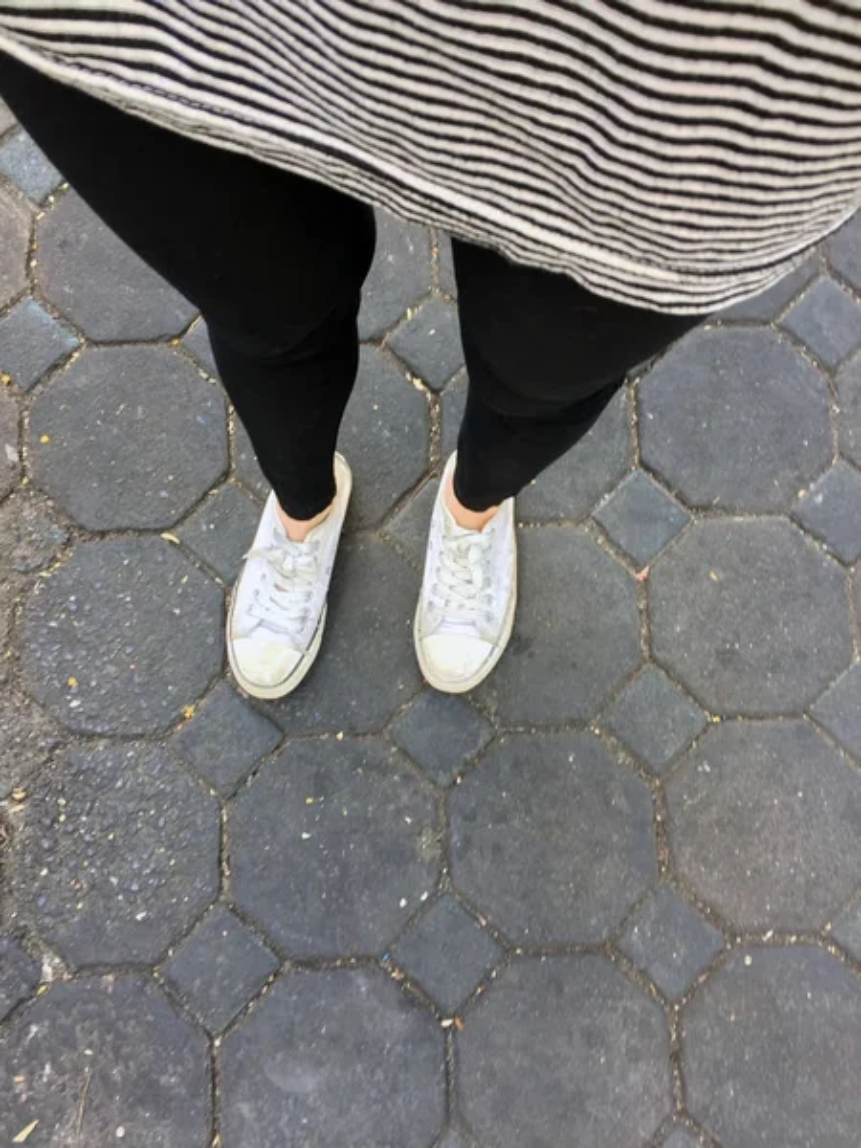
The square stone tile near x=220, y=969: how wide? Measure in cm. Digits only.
10.0
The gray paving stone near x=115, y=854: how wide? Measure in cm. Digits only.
21.8
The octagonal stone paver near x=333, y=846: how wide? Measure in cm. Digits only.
20.6
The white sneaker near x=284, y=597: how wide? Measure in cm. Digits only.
9.0
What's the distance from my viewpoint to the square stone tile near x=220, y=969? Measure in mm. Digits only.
1208
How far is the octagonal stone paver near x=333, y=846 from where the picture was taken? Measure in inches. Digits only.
48.9
